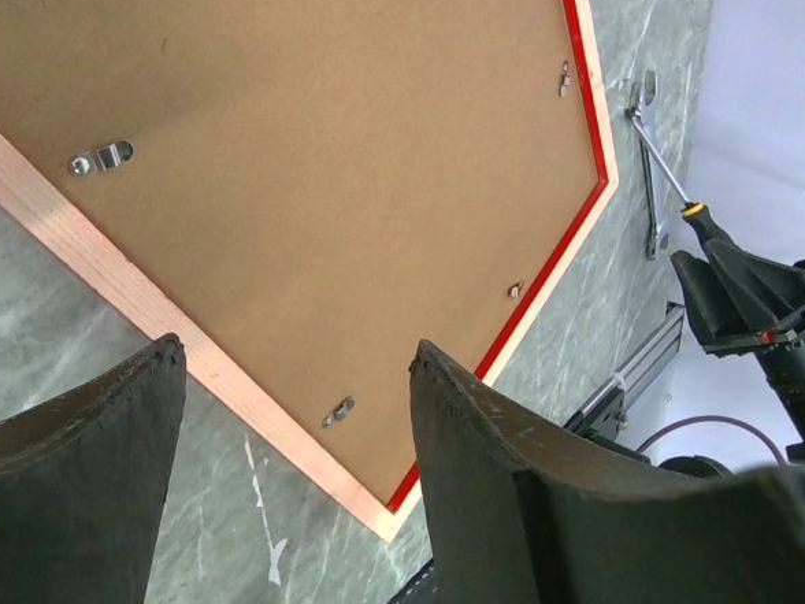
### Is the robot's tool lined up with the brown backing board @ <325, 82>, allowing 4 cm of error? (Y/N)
Y.

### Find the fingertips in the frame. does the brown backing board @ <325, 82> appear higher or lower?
In the frame, the brown backing board @ <325, 82> appears higher than the fingertips.

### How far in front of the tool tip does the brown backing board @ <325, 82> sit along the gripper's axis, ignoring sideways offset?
Around 0.150 m to go.

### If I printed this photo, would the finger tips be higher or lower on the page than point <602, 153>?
In the photo, the finger tips appear lower than point <602, 153>.

